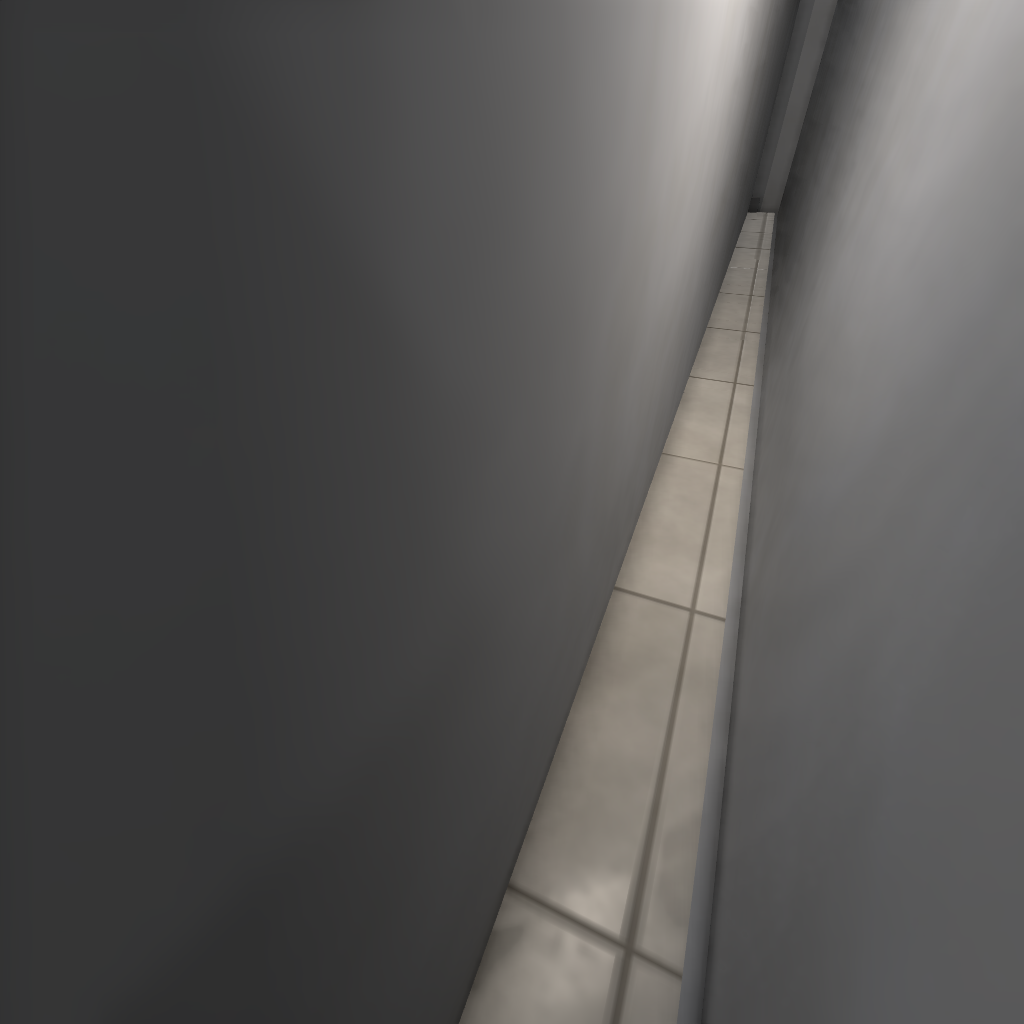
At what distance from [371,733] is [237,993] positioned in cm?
6.5

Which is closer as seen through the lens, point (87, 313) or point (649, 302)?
point (87, 313)

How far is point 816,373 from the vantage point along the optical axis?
0.68m

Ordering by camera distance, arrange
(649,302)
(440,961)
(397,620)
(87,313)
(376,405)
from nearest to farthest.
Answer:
(87,313) < (376,405) < (397,620) < (440,961) < (649,302)

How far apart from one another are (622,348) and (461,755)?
312 mm

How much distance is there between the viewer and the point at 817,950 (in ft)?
0.88

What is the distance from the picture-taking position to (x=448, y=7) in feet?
0.35

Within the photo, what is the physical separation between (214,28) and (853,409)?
53.6cm

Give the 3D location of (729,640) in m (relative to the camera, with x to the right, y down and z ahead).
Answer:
(0.333, 0.197, 0.748)

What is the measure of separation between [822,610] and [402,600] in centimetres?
38.5

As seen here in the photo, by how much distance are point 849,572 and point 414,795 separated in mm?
341

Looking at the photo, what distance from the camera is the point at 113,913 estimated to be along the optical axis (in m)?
0.09

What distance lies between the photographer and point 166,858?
3.65 inches

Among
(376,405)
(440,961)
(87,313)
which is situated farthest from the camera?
(440,961)

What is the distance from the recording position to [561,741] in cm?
63.5

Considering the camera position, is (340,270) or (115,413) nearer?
(115,413)

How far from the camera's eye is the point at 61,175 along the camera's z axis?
5.6 centimetres

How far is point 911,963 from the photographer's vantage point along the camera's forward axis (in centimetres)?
19.3

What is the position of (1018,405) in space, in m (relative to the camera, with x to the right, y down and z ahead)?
(0.225, -0.047, 0.217)

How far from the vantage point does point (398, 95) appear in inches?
3.97

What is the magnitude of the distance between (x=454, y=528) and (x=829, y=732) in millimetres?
310

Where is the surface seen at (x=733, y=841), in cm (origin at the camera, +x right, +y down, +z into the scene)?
(22.0, 32.7, 48.6)

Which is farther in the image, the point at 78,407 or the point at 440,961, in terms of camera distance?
the point at 440,961
